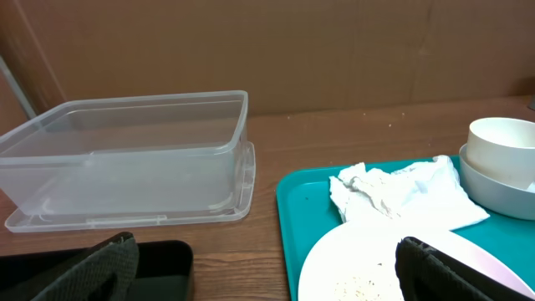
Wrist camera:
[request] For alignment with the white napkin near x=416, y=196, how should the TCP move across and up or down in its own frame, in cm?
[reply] To line the gripper up with the white napkin near x=416, y=196 in its own frame, it should move 17.5 cm to the right and 11.5 cm down.
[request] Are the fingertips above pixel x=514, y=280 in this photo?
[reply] Yes.
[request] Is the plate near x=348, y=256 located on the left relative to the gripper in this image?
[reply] No.
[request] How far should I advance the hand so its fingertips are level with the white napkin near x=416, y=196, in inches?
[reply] To be level with the white napkin near x=416, y=196, the gripper must still advance 7.6 in.
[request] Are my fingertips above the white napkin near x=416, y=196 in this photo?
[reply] No.
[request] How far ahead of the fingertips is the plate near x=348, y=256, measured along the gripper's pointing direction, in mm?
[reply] Depth-wise, along the approach, the plate near x=348, y=256 lies in front of the fingers by 120 mm.
